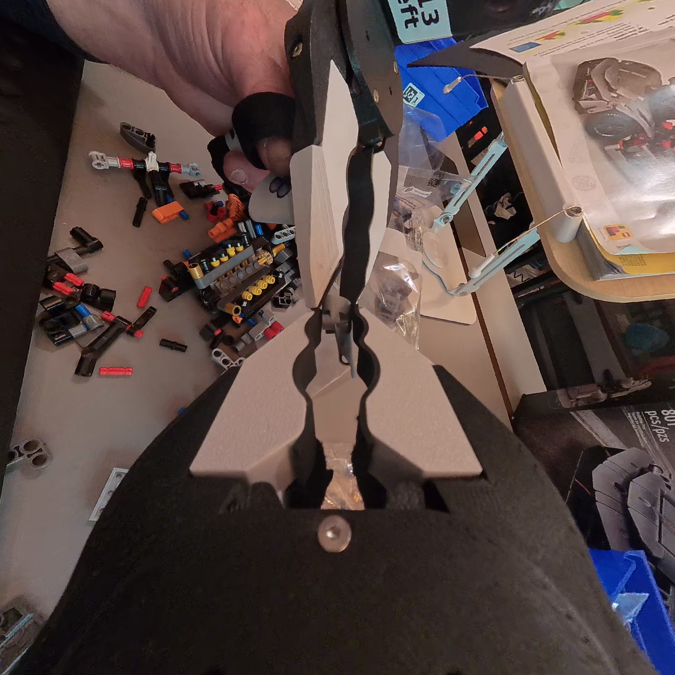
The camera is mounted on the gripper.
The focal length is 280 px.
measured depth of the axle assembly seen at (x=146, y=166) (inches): 8.2
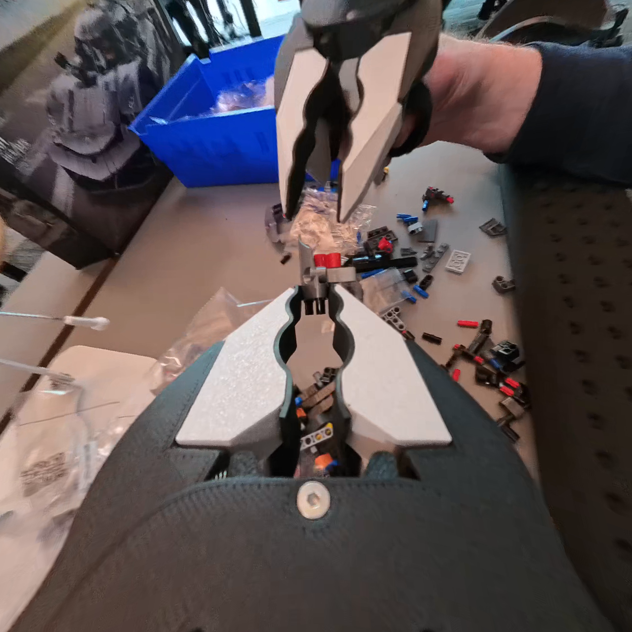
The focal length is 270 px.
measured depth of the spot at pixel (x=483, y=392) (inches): 8.2
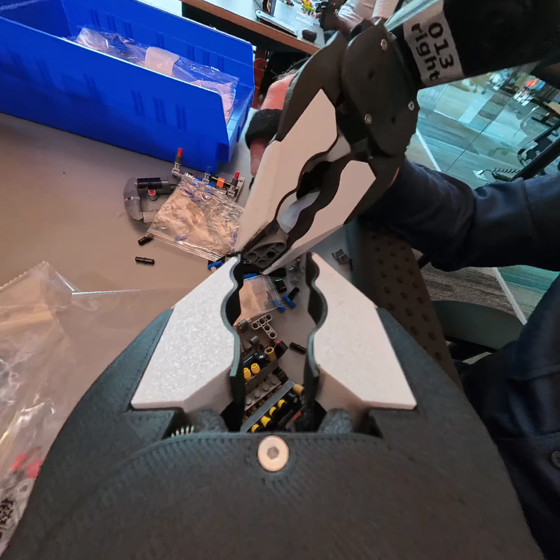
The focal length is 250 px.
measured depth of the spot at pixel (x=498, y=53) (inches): 4.7
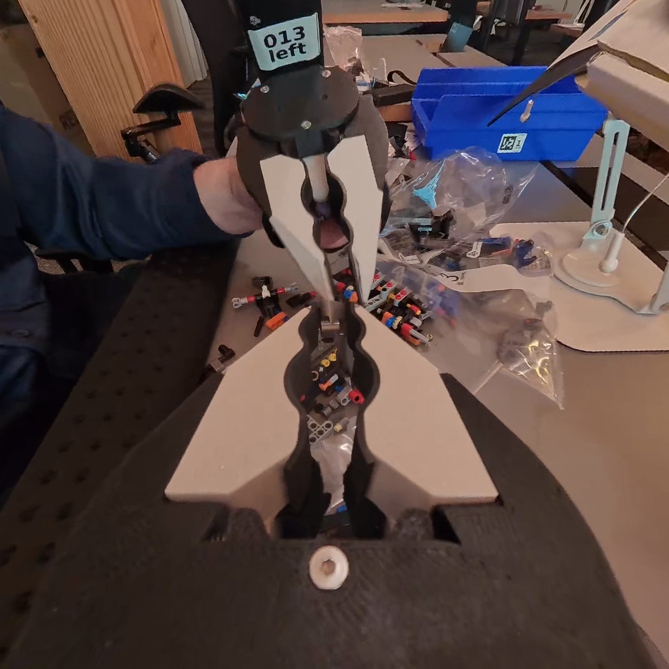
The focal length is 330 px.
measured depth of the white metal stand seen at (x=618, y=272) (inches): 14.7
